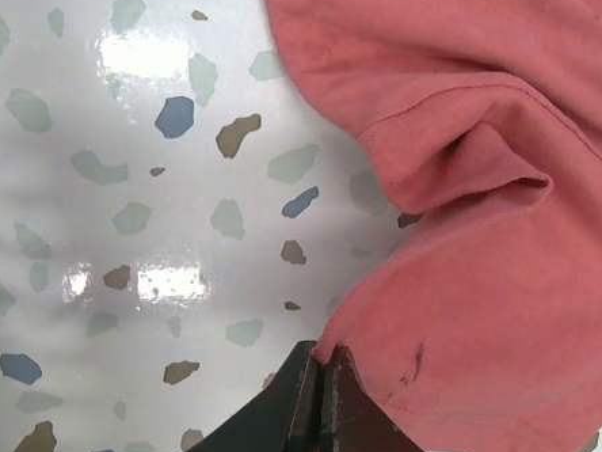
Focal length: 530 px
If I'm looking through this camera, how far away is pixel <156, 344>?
Pixel <156, 344> sits 212 mm from the camera.

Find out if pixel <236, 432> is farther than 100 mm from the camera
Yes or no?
no

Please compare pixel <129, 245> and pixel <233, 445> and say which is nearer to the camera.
In the depth comparison of pixel <129, 245> and pixel <233, 445>, the closer one is pixel <233, 445>.

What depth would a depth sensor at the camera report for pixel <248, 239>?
The photo places pixel <248, 239> at a depth of 205 mm.

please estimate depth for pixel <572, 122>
From the viewpoint of this photo, pixel <572, 122> is 193 mm away.

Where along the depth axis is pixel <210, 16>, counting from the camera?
The z-distance from the camera to pixel <210, 16> is 190 mm.

